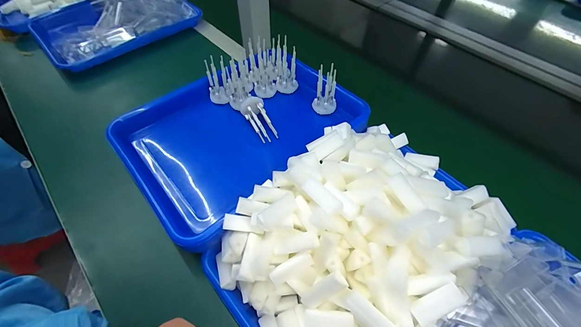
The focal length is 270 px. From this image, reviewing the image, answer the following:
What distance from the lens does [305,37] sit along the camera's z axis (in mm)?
1125

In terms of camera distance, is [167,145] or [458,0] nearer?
[167,145]

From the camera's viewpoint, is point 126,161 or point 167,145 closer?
point 126,161

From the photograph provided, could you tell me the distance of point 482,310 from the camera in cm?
25.7

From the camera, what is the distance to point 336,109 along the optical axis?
17.76 inches

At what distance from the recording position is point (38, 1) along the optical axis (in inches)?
28.15

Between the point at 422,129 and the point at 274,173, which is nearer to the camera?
the point at 274,173

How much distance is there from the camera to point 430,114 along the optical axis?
1484 mm

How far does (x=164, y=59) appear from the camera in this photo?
0.593 metres

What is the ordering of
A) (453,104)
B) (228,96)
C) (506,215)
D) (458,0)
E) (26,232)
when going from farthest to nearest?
1. (453,104)
2. (458,0)
3. (26,232)
4. (228,96)
5. (506,215)

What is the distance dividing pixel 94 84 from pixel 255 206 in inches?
19.73

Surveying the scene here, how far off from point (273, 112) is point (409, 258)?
12.81 inches

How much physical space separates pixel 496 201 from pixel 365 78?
1.233m

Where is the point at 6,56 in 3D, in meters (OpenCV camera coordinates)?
(-0.653, -0.246, 0.621)

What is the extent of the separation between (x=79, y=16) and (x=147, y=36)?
0.735 ft

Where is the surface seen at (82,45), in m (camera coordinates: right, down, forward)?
(-0.456, -0.258, 0.591)

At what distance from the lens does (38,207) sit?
2.565 feet

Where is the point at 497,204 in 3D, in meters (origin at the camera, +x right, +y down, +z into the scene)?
(0.251, 0.050, 0.327)

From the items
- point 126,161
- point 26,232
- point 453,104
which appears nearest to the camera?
point 126,161

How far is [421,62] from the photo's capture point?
137.2 cm

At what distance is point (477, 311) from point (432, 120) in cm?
142.4

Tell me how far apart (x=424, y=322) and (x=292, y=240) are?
0.138 m

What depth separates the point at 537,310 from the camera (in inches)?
9.28
